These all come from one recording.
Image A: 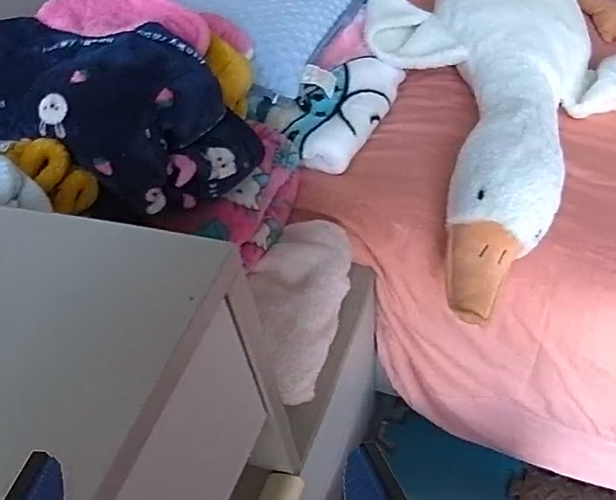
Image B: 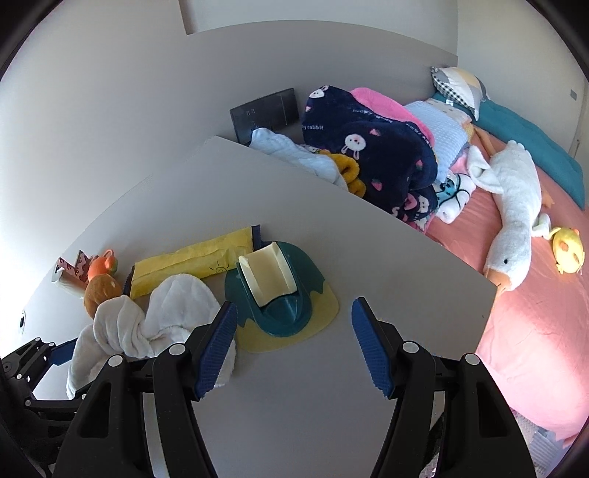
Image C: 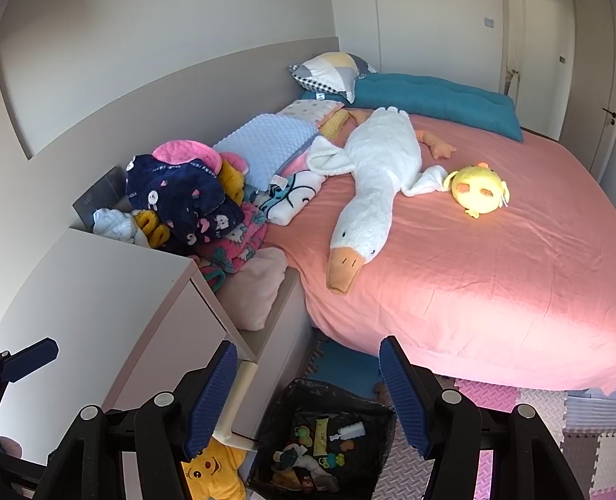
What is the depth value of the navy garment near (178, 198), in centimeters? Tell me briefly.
53.8 centimeters, roughly.

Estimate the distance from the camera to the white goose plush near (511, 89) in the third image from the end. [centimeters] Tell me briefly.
That's 70.1 centimeters.

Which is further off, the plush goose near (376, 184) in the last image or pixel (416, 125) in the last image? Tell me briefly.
I'd go with pixel (416, 125) in the last image.

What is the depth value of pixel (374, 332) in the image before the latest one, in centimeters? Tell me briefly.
Its depth is about 8.4 centimeters.

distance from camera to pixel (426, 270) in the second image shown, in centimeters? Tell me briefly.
Maybe 17.0 centimeters.

